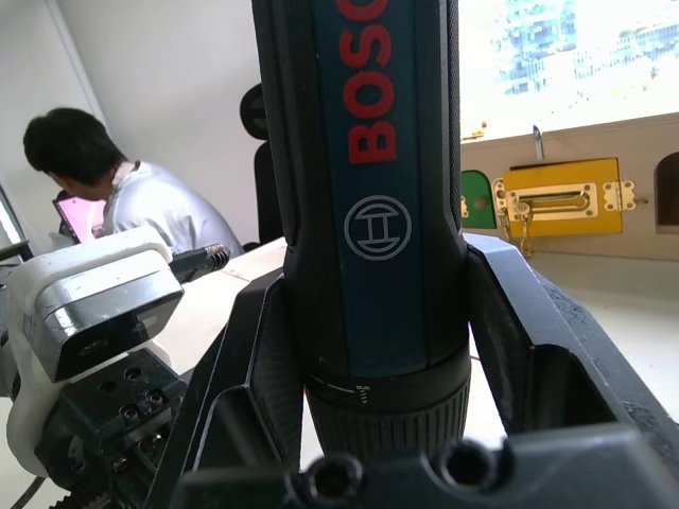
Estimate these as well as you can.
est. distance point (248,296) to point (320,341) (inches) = 0.6
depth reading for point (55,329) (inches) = 4.5
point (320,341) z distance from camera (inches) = 3.1
